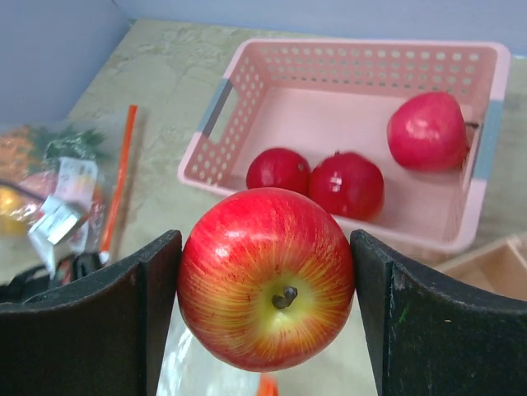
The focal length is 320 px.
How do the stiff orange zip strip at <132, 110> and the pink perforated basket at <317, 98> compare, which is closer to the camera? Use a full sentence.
In the comparison between the stiff orange zip strip at <132, 110> and the pink perforated basket at <317, 98>, the closer to the camera is the pink perforated basket.
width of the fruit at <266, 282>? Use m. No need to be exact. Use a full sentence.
The span of the fruit at <266, 282> from edge to edge is 0.07 meters.
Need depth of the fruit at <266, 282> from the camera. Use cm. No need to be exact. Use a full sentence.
The fruit at <266, 282> has a depth from the camera of 11 centimeters.
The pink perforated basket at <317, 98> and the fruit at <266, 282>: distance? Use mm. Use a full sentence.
The vector from the pink perforated basket at <317, 98> to the fruit at <266, 282> has a length of 377 millimeters.
